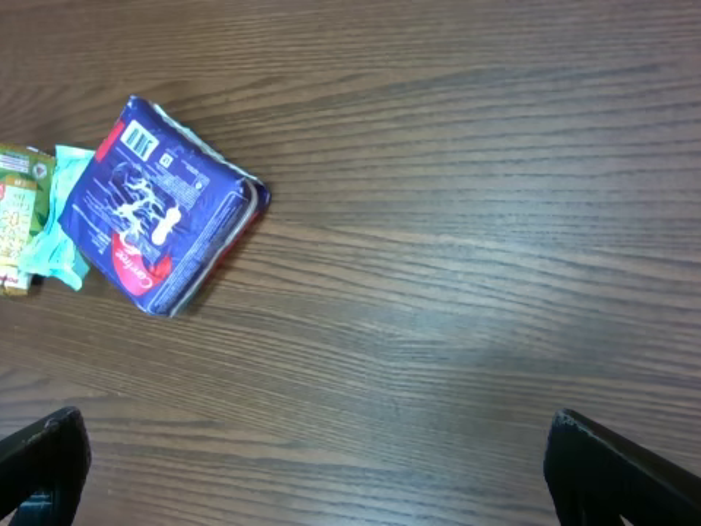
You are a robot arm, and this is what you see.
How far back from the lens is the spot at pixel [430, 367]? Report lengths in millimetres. 332
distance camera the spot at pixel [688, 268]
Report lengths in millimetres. 297
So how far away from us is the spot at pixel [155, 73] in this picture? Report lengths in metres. 0.419
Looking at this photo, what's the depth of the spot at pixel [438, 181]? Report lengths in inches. 13.4
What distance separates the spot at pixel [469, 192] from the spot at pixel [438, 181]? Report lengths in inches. 0.9
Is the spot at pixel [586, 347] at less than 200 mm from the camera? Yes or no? No
